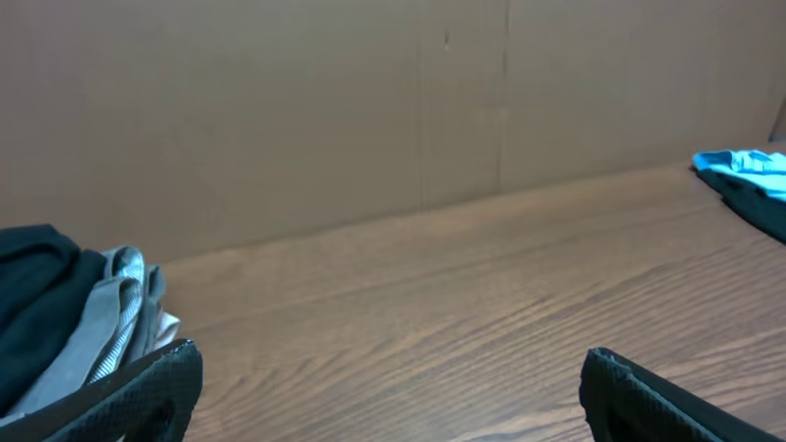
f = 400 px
The left/right displacement of the black cloth at (50, 271) relative to the tool tip is 28.2 cm to the left.
The black cloth at (50, 271) has a depth from the camera of 32.5 cm.
